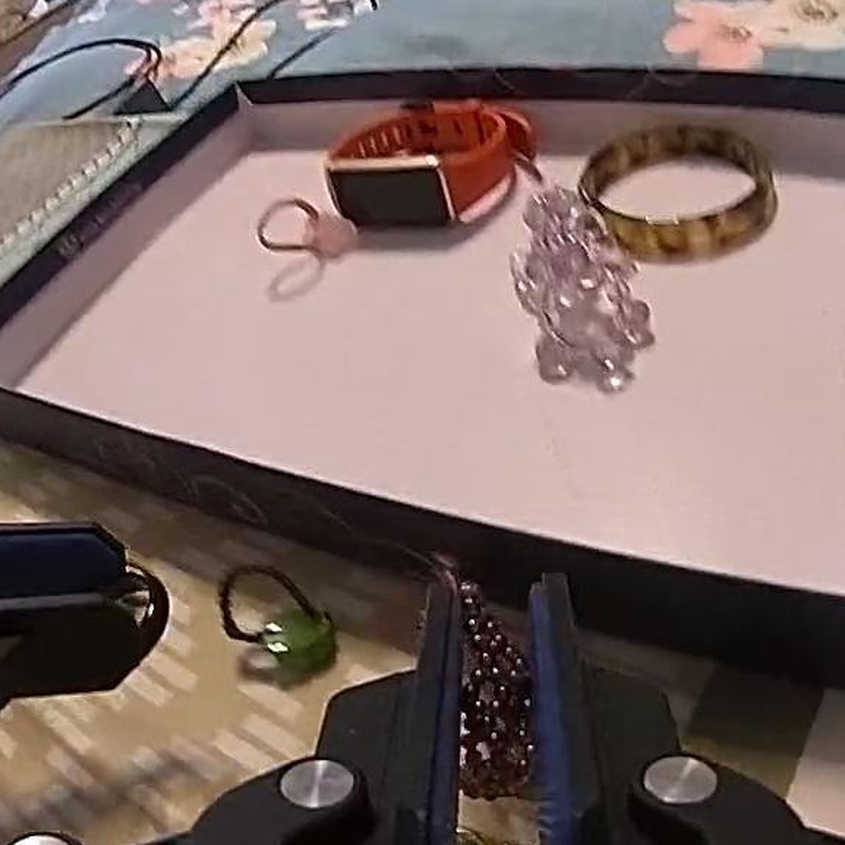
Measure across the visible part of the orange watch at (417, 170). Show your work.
Actual size ≈ 7.3 cm
Opposite edges: (336, 205), (530, 124)
Size in pixels = √((530 - 336)² + (205 - 124)²) = 210 px
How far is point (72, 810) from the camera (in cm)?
17.0
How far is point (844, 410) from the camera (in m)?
0.20
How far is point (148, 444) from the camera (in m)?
0.21
